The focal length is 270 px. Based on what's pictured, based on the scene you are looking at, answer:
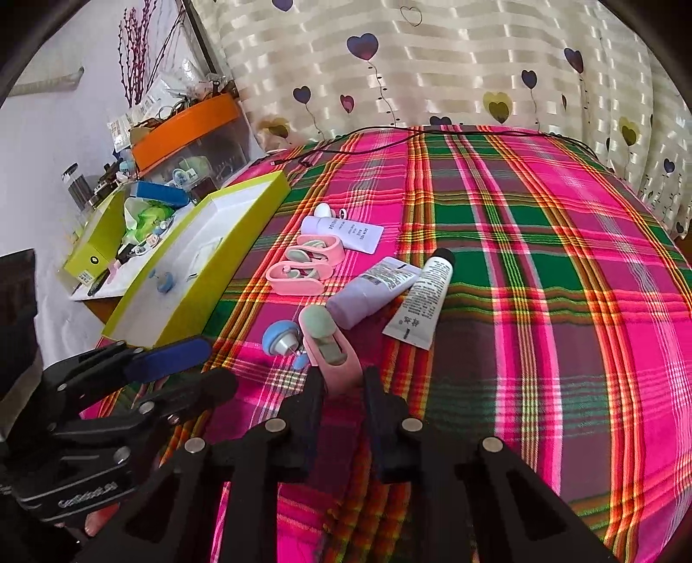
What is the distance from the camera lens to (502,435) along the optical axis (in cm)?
9.9

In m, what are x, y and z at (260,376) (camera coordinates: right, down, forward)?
(-0.053, 0.046, 0.160)

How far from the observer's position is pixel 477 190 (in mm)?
235

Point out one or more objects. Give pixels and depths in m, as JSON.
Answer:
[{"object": "orange-lidded box", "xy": [186, 126], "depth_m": 0.396}, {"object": "pink clip", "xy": [329, 347], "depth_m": 0.127}]

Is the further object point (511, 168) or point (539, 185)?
point (511, 168)

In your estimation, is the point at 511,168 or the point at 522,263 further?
the point at 511,168

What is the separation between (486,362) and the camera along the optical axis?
12.6 centimetres

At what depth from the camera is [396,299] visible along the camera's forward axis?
0.555ft

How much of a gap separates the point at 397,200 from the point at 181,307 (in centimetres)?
22.6

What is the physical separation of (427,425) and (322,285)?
12.6 centimetres

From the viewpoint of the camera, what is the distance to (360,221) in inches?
9.73

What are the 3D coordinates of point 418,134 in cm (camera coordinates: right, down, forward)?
(14.2, -32.2, 41.4)

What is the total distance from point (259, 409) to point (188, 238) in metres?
0.310

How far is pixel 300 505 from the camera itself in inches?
4.02

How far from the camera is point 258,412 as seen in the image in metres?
0.144

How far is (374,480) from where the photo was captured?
0.341ft

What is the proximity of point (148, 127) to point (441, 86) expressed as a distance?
64.1cm

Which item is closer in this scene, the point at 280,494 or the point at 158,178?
the point at 280,494
